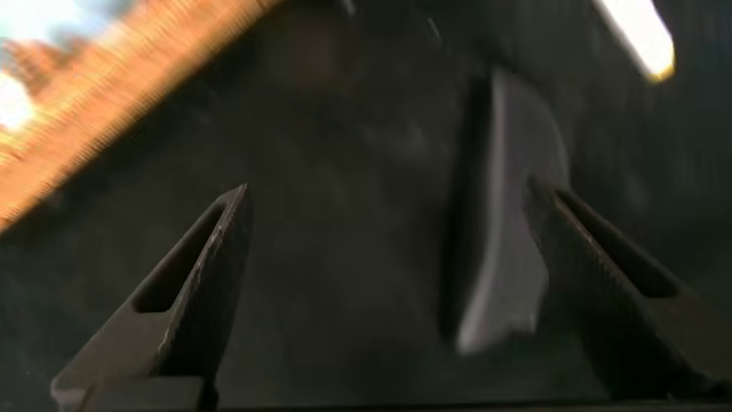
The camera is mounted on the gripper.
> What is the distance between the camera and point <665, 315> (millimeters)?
70
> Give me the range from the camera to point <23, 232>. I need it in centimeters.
26.3
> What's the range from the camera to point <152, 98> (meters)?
0.239
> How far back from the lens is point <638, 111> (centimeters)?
23.7
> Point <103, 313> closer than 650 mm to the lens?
Yes
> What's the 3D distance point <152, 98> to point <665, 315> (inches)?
10.7
